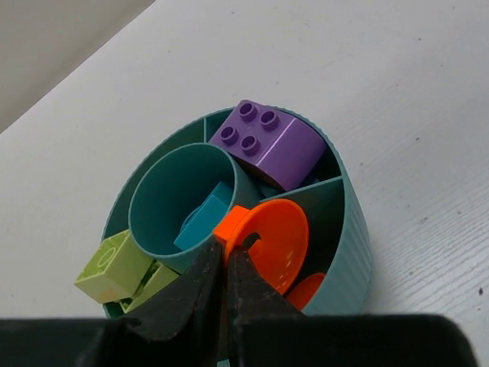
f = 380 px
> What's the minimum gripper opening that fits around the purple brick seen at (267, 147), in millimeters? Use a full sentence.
The physical width of the purple brick seen at (267, 147) comes out to 34 mm.
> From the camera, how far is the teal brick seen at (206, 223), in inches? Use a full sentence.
Seen from the camera, the teal brick seen at (206, 223) lies at a depth of 6.9 in.
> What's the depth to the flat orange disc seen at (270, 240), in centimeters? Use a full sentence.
From the lens, the flat orange disc seen at (270, 240) is about 15.7 cm away.
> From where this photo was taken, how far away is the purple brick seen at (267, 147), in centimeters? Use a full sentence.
Measured from the camera, the purple brick seen at (267, 147) is 18.0 cm away.
